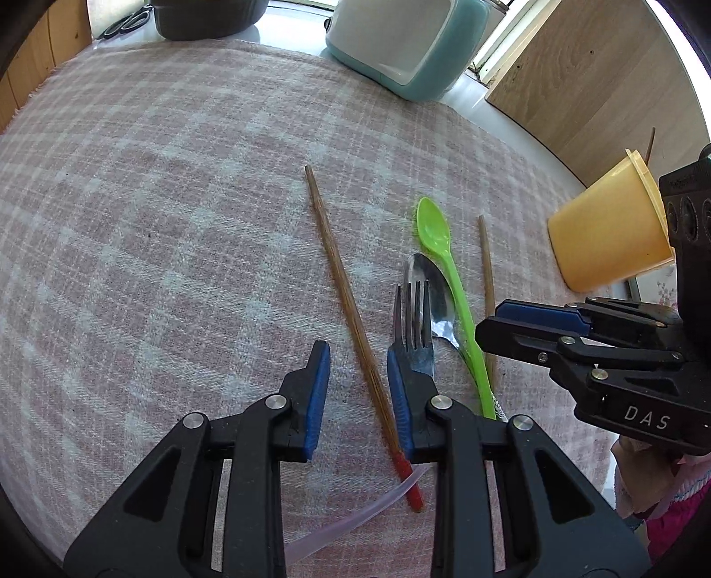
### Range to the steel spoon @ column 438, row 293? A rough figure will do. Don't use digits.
Fifteen centimetres

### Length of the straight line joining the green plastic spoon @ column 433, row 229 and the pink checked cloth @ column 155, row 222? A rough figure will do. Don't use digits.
Seventeen centimetres

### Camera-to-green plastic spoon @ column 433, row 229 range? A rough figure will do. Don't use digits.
Seventeen centimetres

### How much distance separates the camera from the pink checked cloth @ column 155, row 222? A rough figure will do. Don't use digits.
Twelve centimetres

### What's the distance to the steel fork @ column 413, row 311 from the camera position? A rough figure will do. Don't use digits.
Fifteen centimetres

